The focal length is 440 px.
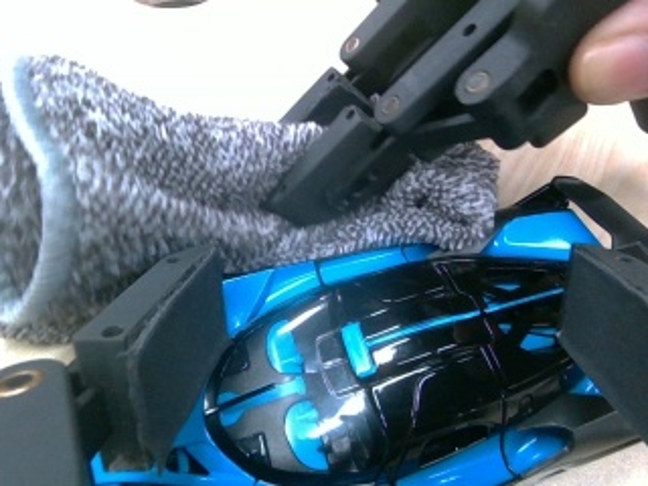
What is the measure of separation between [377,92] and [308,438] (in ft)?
0.316

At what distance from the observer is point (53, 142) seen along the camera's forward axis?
9.1cm

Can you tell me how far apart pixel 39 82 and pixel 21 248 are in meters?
0.035

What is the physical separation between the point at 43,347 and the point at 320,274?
73 mm

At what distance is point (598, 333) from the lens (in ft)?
0.238

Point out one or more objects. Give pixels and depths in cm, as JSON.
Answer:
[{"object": "grey sock", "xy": [124, 191], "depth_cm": 9.6}, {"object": "toy car", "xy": [397, 373], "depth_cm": 8.6}]

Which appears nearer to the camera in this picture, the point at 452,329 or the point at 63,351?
the point at 452,329

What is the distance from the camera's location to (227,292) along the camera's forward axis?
0.327ft

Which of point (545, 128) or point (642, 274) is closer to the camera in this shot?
point (642, 274)

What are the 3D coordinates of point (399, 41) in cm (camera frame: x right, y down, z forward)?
(2.1, -5.6, 12.1)

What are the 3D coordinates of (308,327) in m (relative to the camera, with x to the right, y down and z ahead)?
(-0.003, 0.018, 0.096)

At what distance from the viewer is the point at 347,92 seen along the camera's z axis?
121mm

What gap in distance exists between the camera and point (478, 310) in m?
0.094

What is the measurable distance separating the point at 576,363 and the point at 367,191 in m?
0.063

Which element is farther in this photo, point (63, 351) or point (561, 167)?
point (561, 167)

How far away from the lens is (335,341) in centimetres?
8.6

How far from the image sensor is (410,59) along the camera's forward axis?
0.125 meters

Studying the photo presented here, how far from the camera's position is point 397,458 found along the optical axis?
83 millimetres
